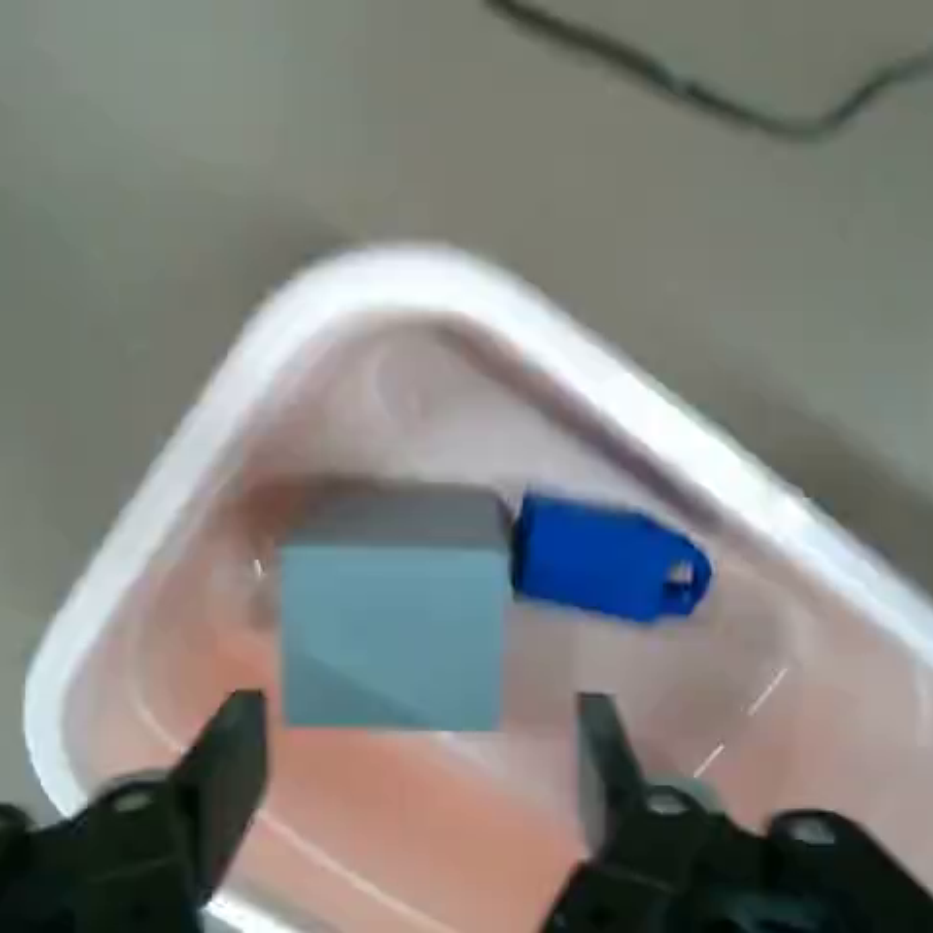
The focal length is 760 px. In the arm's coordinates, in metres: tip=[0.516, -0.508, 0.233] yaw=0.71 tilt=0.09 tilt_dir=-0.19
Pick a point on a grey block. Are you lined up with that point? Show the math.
Grey block: pixel (393, 605)
Going straight down, the gripper lands at: (428, 549)
Offset right in the image ~ -0.013 m
Offset up in the image ~ -0.020 m
Image right, in the arm's axes = (cos(yaw), sin(yaw)) = (cos(0.71), sin(0.71)) = (0.758, 0.652)
Image up, in the arm's axes = (-sin(yaw), cos(yaw)) = (-0.652, 0.758)
Move = offset right * image right + offset up * image up = -0.013 * (0.758, 0.652) + (-0.020) * (-0.652, 0.758) = (0.003, -0.024) m
New position = tip + move = (0.516, -0.508) + (0.003, -0.024) = (0.519, -0.532) m
Length of the move = sqrt(0.003**2 + (-0.024)**2) = 0.024 m
Lined up (within 0.02 m)? 0.024 >= 0.02, so no
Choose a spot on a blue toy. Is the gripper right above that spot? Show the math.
Blue toy: pixel (613, 562)
Going straight down, the gripper lands at: (428, 549)
Offset right in the image ~ 0.083 m
Offset up in the image ~ -0.024 m
Image right, in the arm's axes = (cos(yaw), sin(yaw)) = (cos(0.71), sin(0.71)) = (0.758, 0.652)
Image up, in the arm's axes = (-sin(yaw), cos(yaw)) = (-0.652, 0.758)
Move = offset right * image right + offset up * image up = 0.083 * (0.758, 0.652) + (-0.024) * (-0.652, 0.758) = (0.079, 0.036) m
New position = tip + move = (0.516, -0.508) + (0.079, 0.036) = (0.595, -0.472) m
Length of the move = sqrt(0.079**2 + 0.036**2) = 0.087 m
Lined up (within 0.02 m)? 0.087 >= 0.02, so no
